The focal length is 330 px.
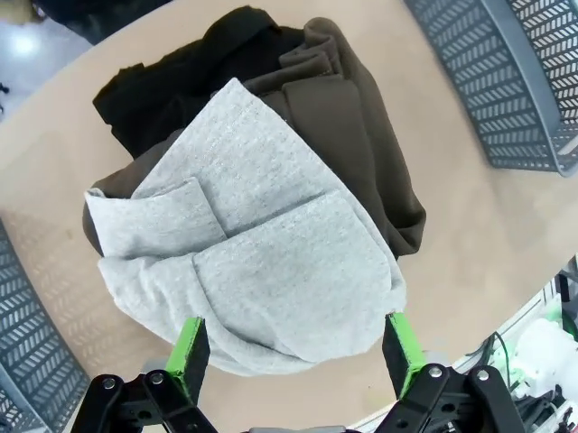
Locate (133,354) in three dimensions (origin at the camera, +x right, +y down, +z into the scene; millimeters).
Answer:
(-191, 167, 348)

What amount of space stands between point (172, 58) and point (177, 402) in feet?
0.81

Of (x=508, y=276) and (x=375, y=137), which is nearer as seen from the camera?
(x=375, y=137)

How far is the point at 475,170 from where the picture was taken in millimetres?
372

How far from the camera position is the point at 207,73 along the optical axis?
243 millimetres

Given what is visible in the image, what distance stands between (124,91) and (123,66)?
0.12 meters

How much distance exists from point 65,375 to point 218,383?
19.6 centimetres

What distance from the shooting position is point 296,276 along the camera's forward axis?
18.1 cm

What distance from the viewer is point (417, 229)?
24.2 cm

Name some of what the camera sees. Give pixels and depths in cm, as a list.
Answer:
- dark brown garment [357,135]: 16.9 cm
- black garment [172,76]: 23.4 cm

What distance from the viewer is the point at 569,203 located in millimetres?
400

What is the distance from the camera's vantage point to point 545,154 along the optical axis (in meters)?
0.26

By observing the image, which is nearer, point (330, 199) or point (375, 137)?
point (330, 199)

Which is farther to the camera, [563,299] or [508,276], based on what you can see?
[563,299]

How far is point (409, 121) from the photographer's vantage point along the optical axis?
35.6 centimetres

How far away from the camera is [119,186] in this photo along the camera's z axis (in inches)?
7.96

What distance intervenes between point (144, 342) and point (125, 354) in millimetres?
36

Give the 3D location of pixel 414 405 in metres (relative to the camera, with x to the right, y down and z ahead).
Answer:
(0.036, 0.054, 0.078)
